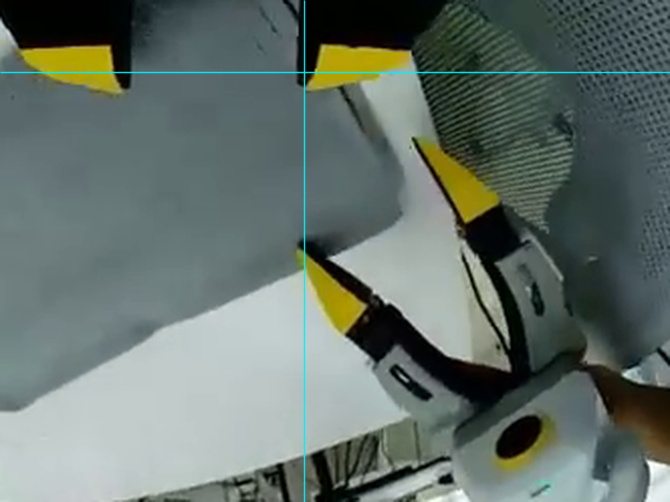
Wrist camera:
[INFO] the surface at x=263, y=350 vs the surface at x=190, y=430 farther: surface at x=190, y=430
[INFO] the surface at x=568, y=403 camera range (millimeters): 156
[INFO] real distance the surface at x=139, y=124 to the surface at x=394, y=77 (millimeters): 121
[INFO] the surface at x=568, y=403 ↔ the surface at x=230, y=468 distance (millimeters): 759
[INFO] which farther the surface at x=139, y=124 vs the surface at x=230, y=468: surface at x=230, y=468
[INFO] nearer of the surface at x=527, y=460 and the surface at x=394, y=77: surface at x=527, y=460
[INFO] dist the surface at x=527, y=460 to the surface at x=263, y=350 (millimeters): 265
